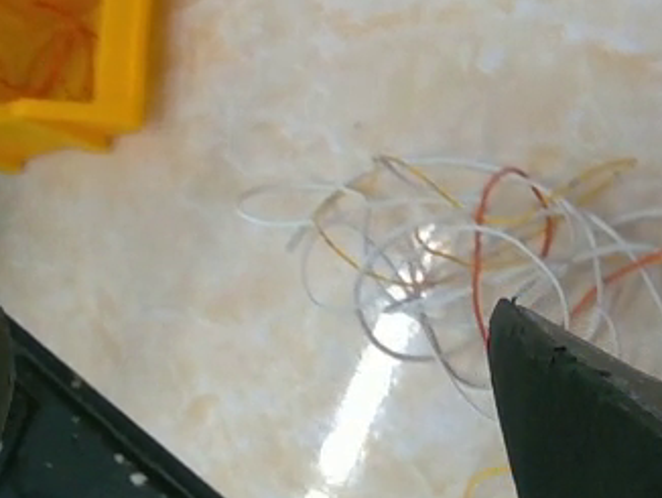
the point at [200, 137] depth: 457 millimetres
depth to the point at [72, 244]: 502 millimetres
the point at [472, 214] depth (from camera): 357 millimetres
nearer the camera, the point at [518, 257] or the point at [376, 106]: the point at [518, 257]
